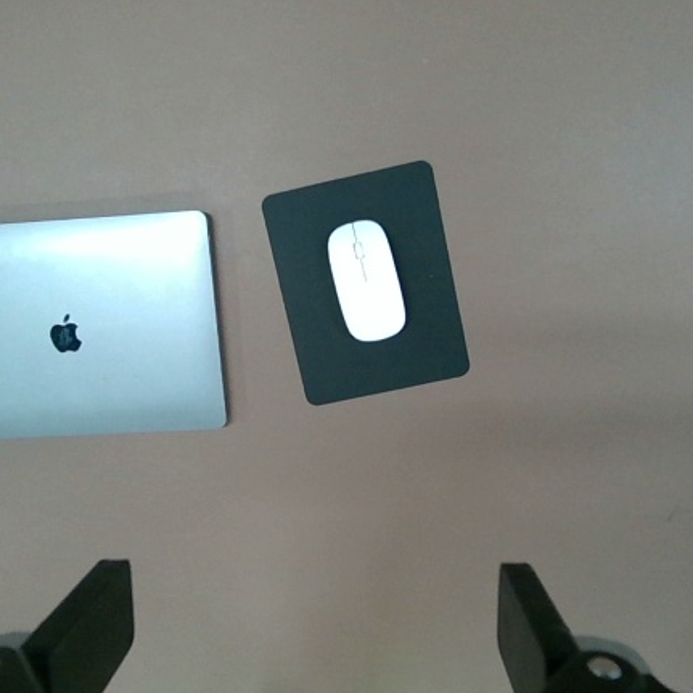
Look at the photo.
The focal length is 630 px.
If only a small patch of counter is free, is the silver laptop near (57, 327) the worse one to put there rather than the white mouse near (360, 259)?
yes
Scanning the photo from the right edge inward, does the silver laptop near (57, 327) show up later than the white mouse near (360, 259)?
yes
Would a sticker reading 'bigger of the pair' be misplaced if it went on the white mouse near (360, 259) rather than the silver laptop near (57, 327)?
yes
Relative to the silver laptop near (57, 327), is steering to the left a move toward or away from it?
toward
